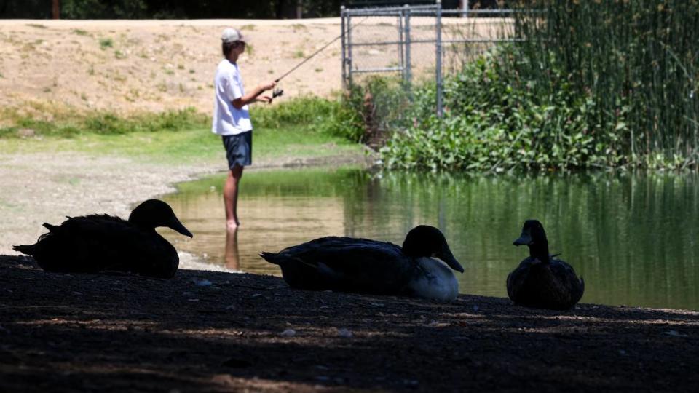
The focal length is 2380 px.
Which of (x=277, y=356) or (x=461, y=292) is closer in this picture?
(x=277, y=356)

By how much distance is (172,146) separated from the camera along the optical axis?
44.7 m

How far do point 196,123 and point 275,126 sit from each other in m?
2.13

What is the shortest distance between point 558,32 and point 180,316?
29583 mm

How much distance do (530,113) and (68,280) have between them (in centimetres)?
2762

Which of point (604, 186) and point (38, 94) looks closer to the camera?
point (604, 186)

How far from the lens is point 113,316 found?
11797mm

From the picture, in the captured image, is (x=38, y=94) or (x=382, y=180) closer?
(x=382, y=180)

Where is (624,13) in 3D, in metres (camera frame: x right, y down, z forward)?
(4.59, -3.06, 39.75)

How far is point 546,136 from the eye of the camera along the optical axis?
41.0 m

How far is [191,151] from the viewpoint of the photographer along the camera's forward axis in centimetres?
4381

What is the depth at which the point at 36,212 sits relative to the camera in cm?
2608

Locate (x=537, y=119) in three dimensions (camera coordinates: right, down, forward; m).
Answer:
(3.24, -1.32, 41.00)

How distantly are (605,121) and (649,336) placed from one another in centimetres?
2894

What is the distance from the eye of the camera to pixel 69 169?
36.7 m

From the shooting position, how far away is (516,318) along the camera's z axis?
13.3 meters

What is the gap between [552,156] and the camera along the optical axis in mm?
40687

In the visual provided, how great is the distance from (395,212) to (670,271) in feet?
27.5

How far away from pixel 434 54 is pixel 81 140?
84.3 ft

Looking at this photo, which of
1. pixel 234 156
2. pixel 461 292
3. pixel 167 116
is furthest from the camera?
pixel 167 116

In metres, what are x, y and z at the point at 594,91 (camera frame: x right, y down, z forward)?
(4.20, -1.80, 40.84)

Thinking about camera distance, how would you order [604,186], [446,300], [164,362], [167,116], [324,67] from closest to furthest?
[164,362] < [446,300] < [604,186] < [167,116] < [324,67]

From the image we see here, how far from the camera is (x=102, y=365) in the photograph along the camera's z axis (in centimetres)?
902
